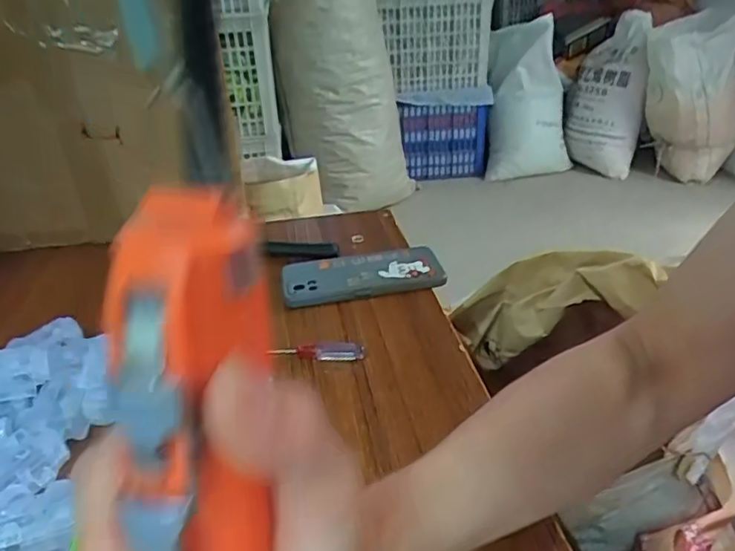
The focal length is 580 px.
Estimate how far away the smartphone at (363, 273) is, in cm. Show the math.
Edge pixels: (281, 287), (440, 264)
Physical size across the view ≈ 16.8 cm
Size in the image = √((440 - 281)² + (287 - 264)²) = 161 px
Depth = focal length · physical size / size in the image = 580 · 16.8 / 161 = 60.5 cm
